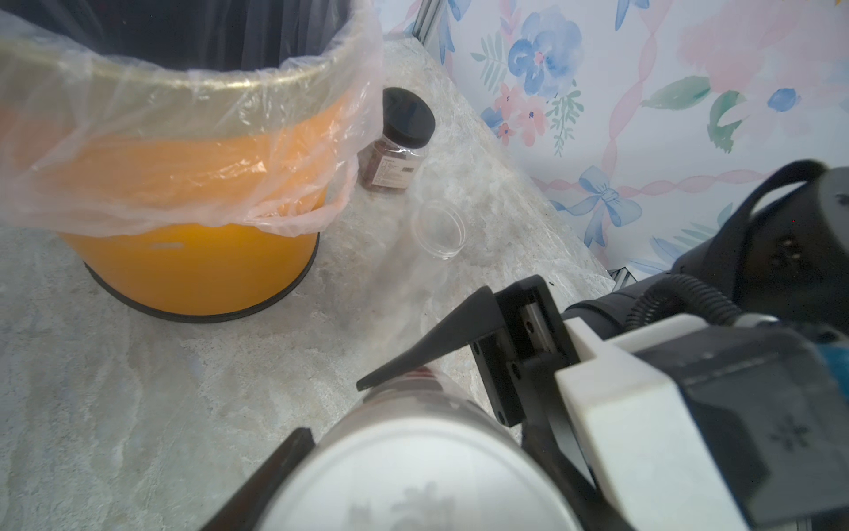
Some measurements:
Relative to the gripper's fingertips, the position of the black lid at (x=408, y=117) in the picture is higher.
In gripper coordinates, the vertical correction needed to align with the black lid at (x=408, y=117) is 8cm up.
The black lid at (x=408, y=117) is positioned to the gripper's left.
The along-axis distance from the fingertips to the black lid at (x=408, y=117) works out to 37cm.
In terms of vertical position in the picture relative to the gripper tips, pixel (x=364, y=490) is further down.
